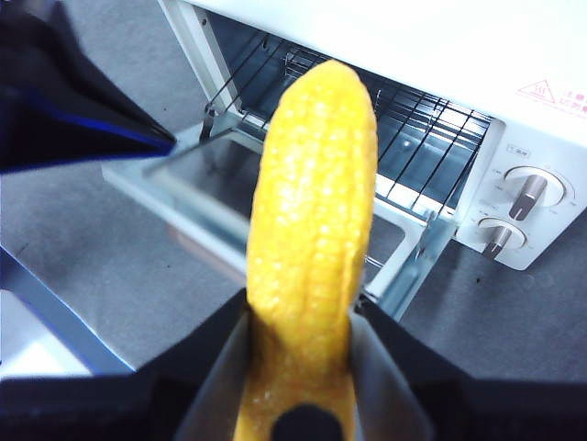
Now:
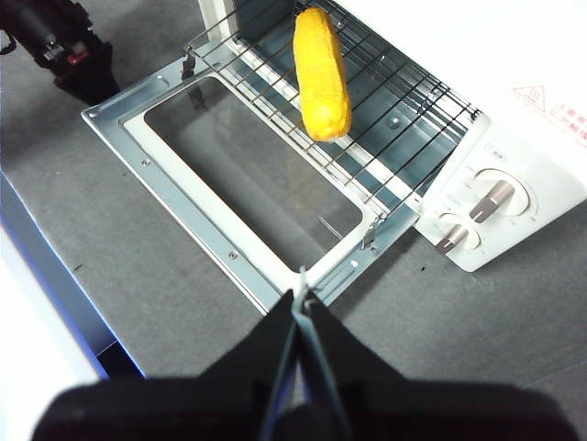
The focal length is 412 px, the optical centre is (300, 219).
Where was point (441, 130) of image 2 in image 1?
[453, 142]
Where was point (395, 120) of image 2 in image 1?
[407, 144]
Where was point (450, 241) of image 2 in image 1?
[496, 244]
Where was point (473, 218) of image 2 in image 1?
[514, 217]
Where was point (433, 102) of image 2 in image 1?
[437, 117]
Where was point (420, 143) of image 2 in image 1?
[436, 159]
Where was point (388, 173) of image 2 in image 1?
[413, 193]
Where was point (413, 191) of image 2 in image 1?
[443, 205]
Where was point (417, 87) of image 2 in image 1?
[418, 108]
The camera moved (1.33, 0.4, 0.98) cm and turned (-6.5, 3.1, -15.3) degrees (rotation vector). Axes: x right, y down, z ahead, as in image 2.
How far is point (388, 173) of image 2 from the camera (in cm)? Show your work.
Match in image 1: (413, 193)
Lens distortion: small
With the camera's turn undone = (413, 193) rotated by (6.5, -3.1, 15.3) degrees = (400, 175)
Disparity in x = 400 − 388 = 12 px
Pixels from centre = 400 − 300 = 100 px
Depth = (focal length × move right − pixels from centre × move ahead) ÷ disparity = (412 × 1.33 − 100 × 0.98) ÷ 12 = (547.96 − 98) ÷ 12 = 449.96 ÷ 12 = 37.5 cm
